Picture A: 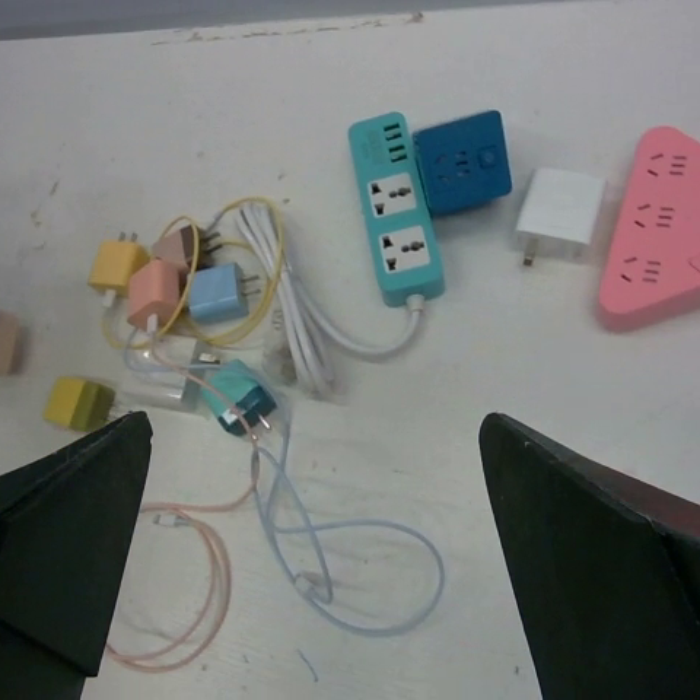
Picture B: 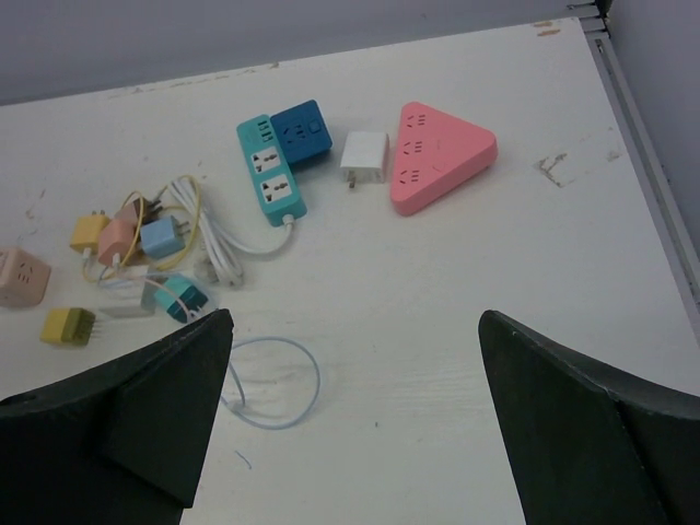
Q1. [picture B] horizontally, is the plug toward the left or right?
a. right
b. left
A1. b

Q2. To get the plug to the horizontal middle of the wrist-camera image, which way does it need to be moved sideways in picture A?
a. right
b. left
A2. b

